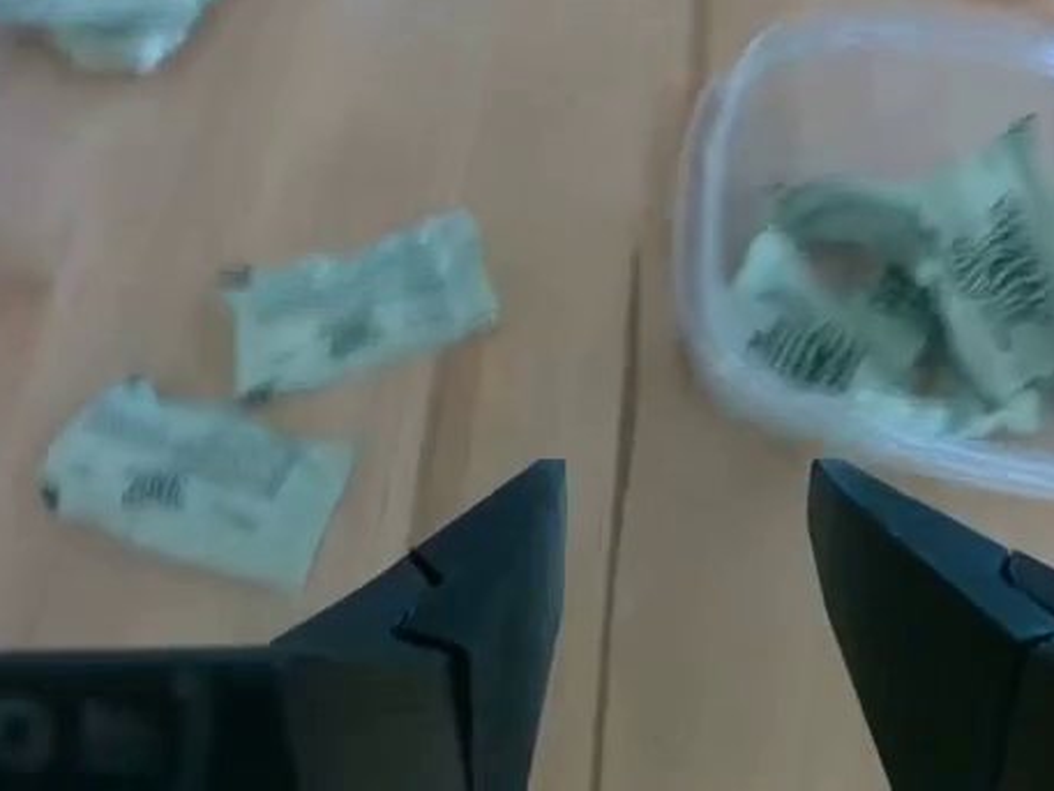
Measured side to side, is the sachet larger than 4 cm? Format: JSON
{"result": false}
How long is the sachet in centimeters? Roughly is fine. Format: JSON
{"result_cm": 6}
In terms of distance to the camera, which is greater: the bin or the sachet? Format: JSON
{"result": "sachet"}
